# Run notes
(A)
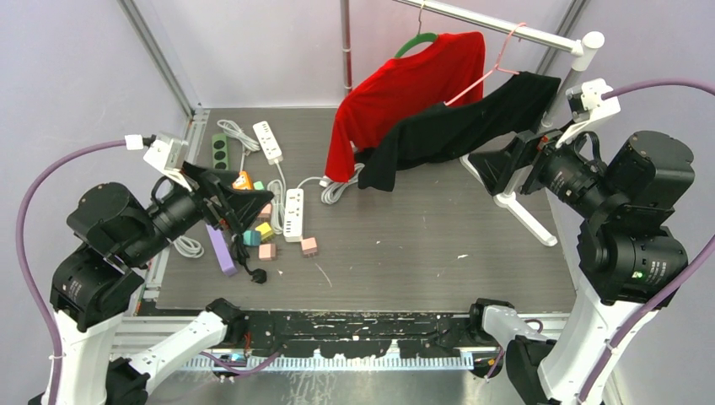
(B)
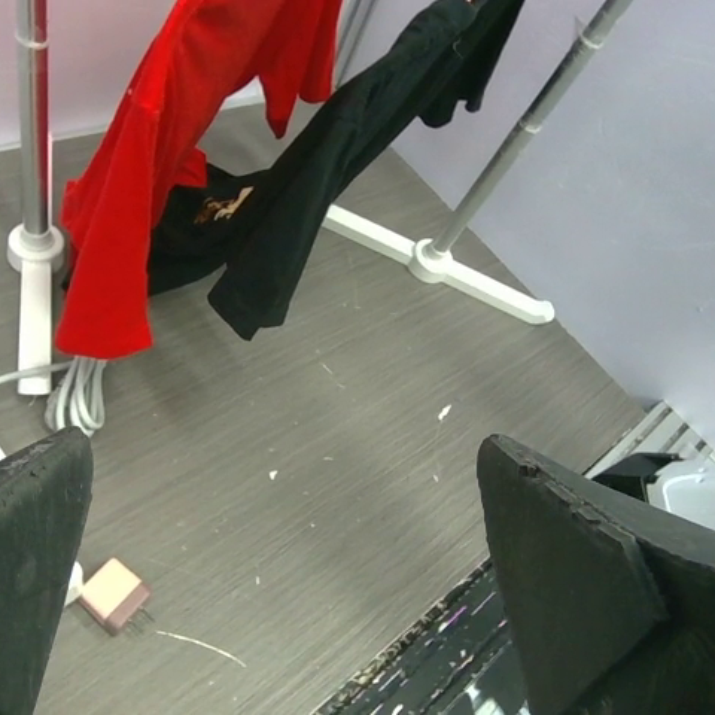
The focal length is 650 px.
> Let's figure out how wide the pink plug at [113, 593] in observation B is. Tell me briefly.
Something like 4.4 cm.
